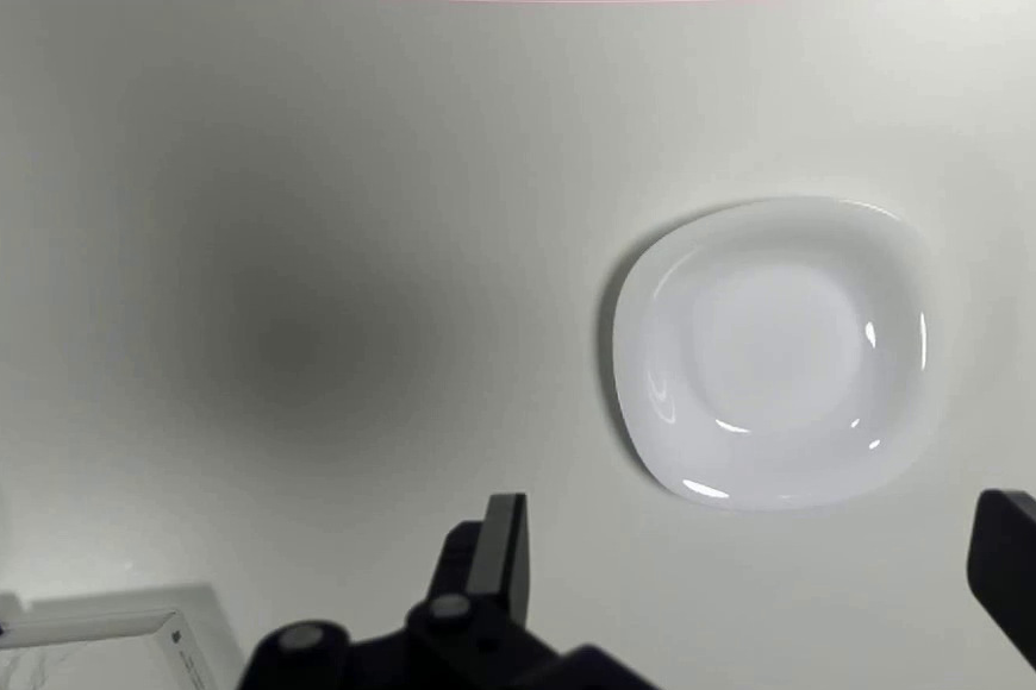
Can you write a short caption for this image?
Robot gripper over a pale surface with a shiny white dish.
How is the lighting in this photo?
The lighting is uneven, with a soft dark shadow on the left and a brighter area at the upper right.
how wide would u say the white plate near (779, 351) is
roughly 21.3 cm
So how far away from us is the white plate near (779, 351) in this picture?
roughly 56.1 cm
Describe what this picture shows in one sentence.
A glossy white plate with rounded corners sits on a pale surface, with black gripper jaws reaching in from the bottom and right and part of a white, box-like object in the lower left corner.
